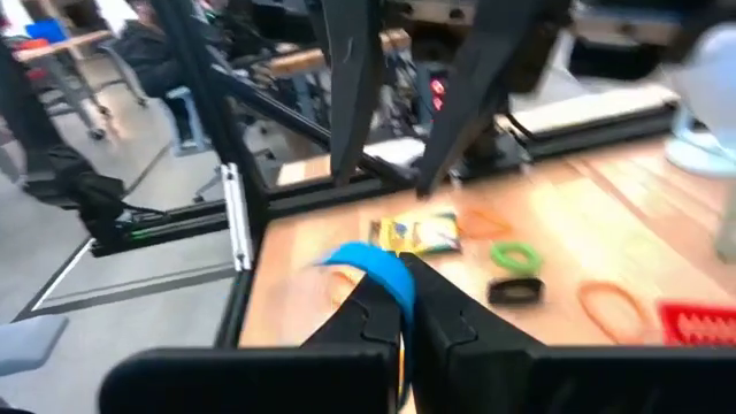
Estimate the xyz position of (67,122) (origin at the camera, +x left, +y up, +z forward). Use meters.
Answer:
(3.339, 0.917, 4.126)

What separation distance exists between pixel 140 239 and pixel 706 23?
67.9 centimetres

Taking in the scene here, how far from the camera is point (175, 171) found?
115.73 inches

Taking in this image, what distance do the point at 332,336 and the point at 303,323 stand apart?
1.207 ft

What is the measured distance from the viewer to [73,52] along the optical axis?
450.9cm

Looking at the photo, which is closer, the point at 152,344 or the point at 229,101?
the point at 229,101

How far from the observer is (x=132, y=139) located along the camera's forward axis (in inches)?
154.32

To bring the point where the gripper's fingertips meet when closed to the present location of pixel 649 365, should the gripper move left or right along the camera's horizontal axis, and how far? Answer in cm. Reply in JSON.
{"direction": "right", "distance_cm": 1.6}

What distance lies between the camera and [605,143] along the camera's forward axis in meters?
0.571

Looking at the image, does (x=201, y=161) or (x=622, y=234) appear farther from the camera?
(x=201, y=161)

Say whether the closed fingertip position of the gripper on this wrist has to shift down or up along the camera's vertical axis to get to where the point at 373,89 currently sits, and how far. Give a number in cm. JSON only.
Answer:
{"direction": "up", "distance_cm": 6.1}

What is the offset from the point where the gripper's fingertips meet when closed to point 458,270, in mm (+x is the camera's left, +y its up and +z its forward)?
(-94, -57, 315)

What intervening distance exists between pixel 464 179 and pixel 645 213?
23.0 cm

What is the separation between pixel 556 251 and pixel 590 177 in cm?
16.7

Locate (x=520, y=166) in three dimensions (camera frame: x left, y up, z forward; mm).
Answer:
(-230, 58, 557)

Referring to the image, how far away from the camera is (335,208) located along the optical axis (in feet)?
1.920

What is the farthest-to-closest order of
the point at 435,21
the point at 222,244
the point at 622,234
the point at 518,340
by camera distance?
the point at 222,244, the point at 622,234, the point at 435,21, the point at 518,340

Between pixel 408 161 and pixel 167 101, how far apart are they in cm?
194.3

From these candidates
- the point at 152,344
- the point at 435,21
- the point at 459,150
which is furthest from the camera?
the point at 152,344

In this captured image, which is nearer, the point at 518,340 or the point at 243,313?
the point at 518,340

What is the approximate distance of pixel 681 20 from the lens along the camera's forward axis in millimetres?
124

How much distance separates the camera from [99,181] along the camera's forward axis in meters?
0.563

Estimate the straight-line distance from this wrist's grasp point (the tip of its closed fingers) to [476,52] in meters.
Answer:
0.074

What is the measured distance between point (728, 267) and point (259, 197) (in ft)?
1.839

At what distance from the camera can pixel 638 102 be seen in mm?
632

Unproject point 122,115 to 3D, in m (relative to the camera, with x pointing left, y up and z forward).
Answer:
(3.191, 1.166, 4.840)

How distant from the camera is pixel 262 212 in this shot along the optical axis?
1.894 feet
